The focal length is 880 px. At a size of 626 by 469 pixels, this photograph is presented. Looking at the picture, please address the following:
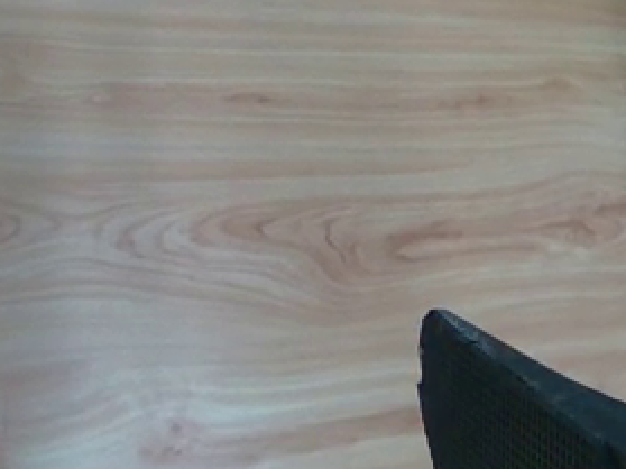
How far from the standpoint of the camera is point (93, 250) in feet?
1.341

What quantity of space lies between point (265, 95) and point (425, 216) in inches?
4.60

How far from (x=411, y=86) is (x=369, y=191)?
7.0cm

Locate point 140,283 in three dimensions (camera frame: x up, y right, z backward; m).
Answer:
(-0.024, -0.084, -0.420)

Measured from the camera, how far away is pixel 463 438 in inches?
5.25

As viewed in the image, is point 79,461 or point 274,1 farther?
point 274,1

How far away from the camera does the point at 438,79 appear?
1.718 ft

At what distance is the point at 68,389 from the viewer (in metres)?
0.397

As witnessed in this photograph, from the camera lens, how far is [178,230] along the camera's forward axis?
17.04 inches

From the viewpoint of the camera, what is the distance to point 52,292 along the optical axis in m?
0.397

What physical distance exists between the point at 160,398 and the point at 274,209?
0.114m

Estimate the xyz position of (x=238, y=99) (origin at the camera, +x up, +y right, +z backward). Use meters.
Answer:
(0.070, -0.039, -0.456)

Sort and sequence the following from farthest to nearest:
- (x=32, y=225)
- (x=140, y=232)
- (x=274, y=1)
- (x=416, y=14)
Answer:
(x=416, y=14) → (x=274, y=1) → (x=140, y=232) → (x=32, y=225)

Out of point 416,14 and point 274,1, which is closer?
point 274,1

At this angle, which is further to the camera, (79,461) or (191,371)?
(191,371)

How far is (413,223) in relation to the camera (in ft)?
1.659

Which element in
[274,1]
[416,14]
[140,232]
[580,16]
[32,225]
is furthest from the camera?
[580,16]

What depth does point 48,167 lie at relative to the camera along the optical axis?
0.401 metres

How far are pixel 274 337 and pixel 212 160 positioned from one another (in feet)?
0.317

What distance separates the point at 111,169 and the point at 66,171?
0.074 feet

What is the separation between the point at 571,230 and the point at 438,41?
0.143 m

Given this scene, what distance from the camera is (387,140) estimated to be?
50.1 centimetres

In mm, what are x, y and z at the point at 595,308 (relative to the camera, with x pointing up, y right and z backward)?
(-45, 170, -569)
